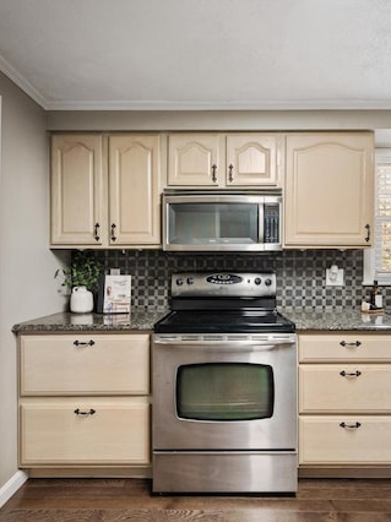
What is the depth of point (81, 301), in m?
2.66
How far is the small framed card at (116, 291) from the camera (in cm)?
272.9
